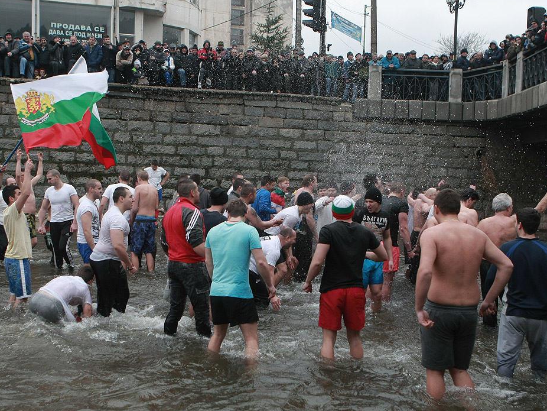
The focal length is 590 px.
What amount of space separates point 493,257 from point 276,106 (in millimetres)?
13305

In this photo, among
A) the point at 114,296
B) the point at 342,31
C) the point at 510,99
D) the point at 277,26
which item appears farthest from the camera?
the point at 277,26

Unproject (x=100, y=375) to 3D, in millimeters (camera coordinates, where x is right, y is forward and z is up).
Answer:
(-1511, 5159, -1483)

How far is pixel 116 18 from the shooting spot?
76.7ft

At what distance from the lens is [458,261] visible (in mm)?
4316

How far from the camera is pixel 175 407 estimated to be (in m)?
4.51

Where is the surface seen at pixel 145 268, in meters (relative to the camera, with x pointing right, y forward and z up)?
(-2.26, 10.37, -1.11)

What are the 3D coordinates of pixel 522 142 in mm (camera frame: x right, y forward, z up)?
(7432, 17553, 1869)

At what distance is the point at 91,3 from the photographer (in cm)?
2277

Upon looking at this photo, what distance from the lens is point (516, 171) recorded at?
697 inches

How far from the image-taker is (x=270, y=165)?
1716 cm

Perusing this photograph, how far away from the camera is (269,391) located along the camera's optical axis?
4861 millimetres

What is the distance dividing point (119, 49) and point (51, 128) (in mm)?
9570

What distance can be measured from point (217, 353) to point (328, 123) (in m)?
12.7

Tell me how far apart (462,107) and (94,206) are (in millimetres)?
12927

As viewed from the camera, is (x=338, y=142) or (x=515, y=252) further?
(x=338, y=142)

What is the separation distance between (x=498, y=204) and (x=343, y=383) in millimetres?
2860

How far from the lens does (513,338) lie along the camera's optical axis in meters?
4.98

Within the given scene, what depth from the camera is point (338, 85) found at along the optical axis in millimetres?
17917

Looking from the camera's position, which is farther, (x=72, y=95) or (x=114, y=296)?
(x=72, y=95)

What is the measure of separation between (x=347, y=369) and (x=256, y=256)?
4.37 feet

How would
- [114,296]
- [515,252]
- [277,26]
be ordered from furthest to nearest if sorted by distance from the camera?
[277,26] → [114,296] → [515,252]

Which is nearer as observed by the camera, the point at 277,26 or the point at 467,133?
the point at 467,133
